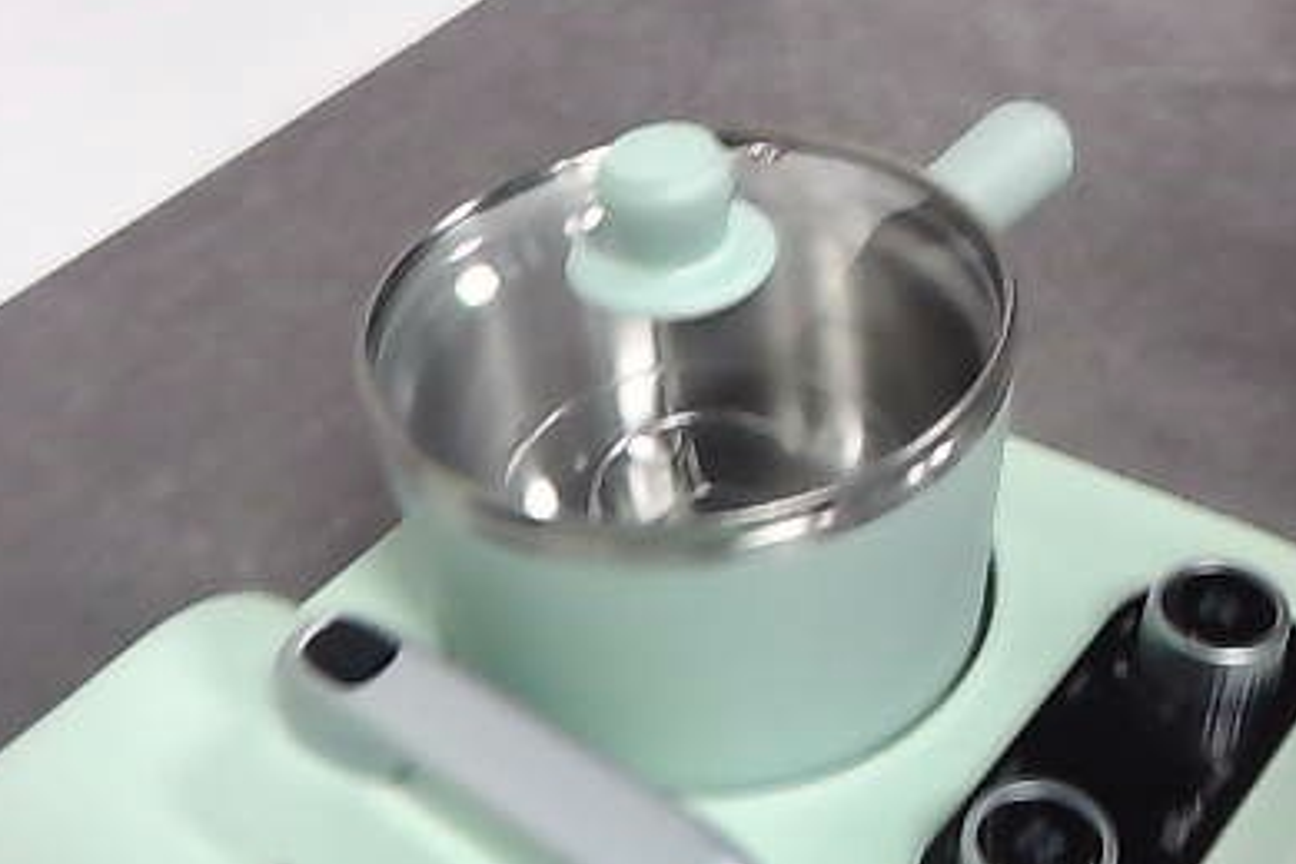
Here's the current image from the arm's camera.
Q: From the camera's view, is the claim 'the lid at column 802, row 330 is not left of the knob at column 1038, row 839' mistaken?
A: Yes
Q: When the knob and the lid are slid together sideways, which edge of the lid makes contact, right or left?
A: Right
